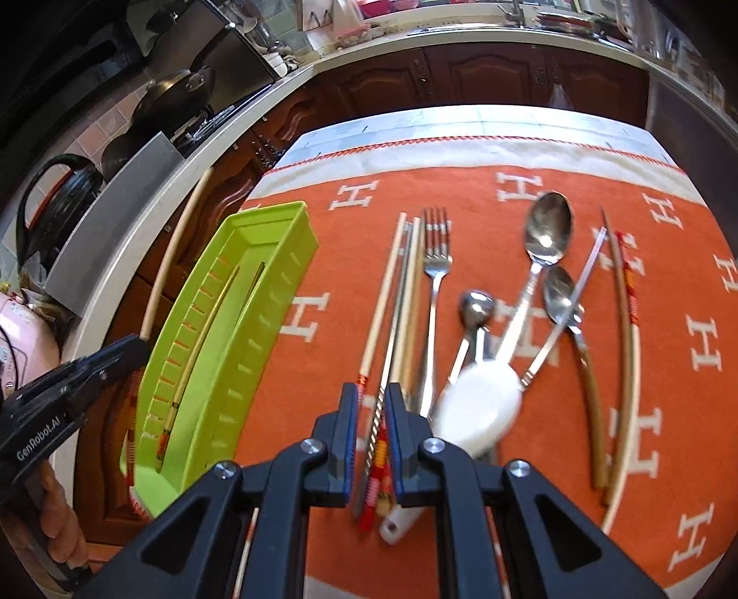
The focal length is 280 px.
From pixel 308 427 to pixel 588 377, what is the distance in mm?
183

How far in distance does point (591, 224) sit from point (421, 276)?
161mm

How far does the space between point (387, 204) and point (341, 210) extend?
0.050m

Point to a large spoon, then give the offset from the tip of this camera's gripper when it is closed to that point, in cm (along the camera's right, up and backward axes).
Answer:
[547, 231], offset (13.1, 10.1, -4.3)

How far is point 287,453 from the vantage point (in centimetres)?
7.5

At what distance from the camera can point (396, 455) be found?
0.079 m

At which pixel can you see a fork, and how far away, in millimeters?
(434, 277), 202 millimeters

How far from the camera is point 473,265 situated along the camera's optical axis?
0.646 feet

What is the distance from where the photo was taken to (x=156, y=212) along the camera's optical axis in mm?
323

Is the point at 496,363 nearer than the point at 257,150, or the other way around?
the point at 496,363

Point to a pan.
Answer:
(180, 92)

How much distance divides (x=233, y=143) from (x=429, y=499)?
25.16 inches

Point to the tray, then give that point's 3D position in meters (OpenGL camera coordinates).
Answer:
[258,323], at (-0.083, -0.004, -0.201)

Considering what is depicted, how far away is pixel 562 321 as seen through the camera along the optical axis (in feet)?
0.488

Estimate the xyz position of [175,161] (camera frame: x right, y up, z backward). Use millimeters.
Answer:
(-366, 295, -379)

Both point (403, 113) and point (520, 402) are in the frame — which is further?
point (403, 113)

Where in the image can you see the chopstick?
[170,251]

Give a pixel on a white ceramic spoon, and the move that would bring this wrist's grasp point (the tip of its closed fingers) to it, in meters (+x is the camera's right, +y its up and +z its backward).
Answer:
[480,406], offset (0.053, -0.007, 0.003)

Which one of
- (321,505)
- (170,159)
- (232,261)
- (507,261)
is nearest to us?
(321,505)

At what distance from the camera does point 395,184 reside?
0.894 ft

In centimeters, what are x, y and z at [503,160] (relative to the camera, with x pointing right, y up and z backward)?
(14.3, 16.8, -24.4)

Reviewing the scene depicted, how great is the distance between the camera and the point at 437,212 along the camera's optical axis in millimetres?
234

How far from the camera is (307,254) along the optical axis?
24.8cm
